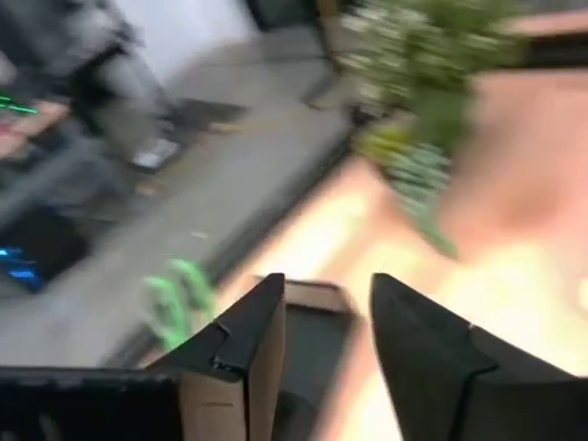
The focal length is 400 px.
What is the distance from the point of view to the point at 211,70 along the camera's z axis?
5.058 meters

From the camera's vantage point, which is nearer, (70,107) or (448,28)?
(448,28)

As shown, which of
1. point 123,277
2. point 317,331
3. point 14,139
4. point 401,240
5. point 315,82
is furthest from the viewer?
point 315,82

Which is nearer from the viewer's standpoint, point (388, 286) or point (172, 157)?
point (388, 286)

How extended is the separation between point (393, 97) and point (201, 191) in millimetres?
2401

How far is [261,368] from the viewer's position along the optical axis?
0.073 metres

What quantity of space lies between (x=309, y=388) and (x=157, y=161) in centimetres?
316.4

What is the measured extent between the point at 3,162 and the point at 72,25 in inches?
42.62

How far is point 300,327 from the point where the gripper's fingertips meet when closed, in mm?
312

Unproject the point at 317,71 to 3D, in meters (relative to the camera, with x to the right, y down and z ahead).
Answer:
(0.207, -1.306, 3.500)

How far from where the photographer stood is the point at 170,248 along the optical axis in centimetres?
235.0

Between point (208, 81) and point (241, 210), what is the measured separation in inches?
115.87

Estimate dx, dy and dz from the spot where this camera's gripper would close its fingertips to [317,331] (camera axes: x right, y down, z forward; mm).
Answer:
(16, 91, 287)

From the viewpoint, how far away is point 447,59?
401 millimetres

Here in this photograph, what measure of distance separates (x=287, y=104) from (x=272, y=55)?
1.473 meters

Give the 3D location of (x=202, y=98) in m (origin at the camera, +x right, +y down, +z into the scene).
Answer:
(-1.003, -1.334, 4.338)

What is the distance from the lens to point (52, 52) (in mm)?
2774

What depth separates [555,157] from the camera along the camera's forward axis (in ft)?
1.446

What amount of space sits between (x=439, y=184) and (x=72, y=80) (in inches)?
123.82

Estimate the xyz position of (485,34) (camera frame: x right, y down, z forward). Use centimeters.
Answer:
(19.4, -18.8, 40.5)

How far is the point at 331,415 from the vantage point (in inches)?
12.94

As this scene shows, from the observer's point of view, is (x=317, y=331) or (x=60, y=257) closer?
(x=317, y=331)

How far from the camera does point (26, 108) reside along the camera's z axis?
9.125 ft

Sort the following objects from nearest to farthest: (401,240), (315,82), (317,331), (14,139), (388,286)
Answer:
1. (388,286)
2. (317,331)
3. (401,240)
4. (14,139)
5. (315,82)

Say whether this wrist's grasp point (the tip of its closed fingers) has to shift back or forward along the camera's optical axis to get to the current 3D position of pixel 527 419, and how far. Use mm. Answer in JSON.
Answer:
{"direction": "back", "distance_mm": 64}

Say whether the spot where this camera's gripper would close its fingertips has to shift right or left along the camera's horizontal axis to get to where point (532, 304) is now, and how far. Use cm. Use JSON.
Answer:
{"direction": "right", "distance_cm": 19.0}

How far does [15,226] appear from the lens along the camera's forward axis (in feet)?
8.145
